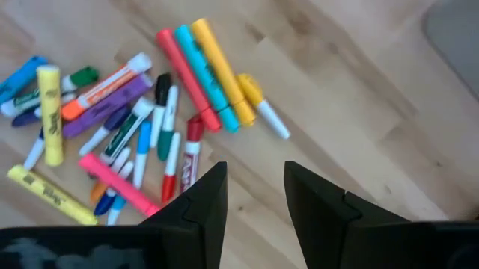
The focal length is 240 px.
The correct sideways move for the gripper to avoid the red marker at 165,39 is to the right.
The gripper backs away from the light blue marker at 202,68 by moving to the right.
